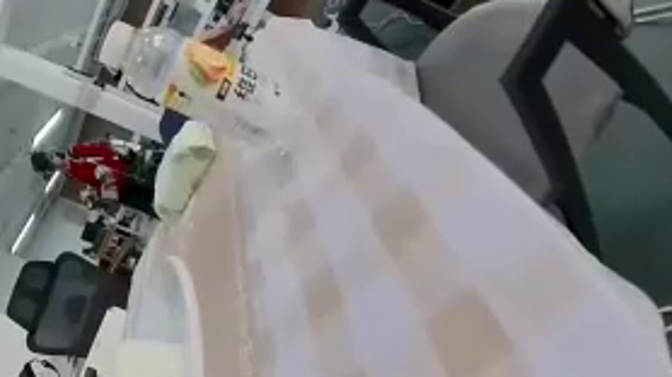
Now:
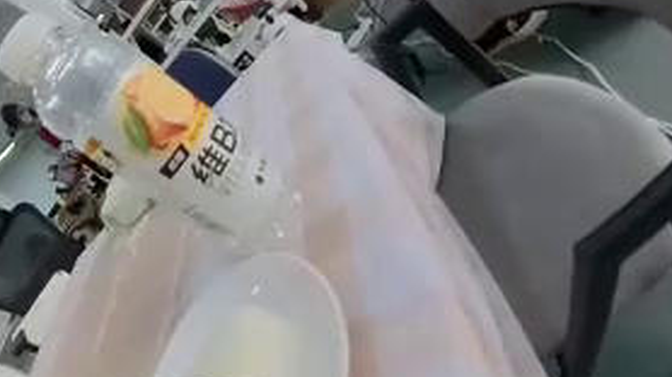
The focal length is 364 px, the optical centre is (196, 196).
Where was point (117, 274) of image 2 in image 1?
[178, 253]
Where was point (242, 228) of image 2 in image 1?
[276, 127]
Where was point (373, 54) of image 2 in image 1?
[340, 28]
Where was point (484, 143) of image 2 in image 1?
[448, 70]
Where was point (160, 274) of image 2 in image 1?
[221, 216]
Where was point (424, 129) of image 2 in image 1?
[397, 69]
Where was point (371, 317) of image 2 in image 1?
[363, 128]
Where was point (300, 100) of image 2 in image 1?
[291, 60]
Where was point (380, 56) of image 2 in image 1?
[346, 28]
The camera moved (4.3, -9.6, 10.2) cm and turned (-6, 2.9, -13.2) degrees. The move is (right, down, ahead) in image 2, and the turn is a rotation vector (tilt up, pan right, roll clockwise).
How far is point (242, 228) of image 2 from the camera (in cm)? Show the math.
In image 1: (276, 127)
Lens distortion: small
Corrected for the turn = (276, 127) rotated by (6, -2.9, 13.2) degrees = (277, 106)
Parallax in y = 106 - 228 = -122 px
Pixels from centre = 106 - 196 = -90 px
Depth = (focal length × move down - pixels from centre × move ahead) / parallax = (364 × (-9.6) - (-90) × 10.2) / (-122) = (-3494.4 - (-918)) / (-122) = -2576.4 / (-122) = 21.1 cm
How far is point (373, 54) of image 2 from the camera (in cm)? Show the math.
In image 1: (340, 28)
Lens distortion: too large to triangulate
Estimated depth ≈ 53.3 cm
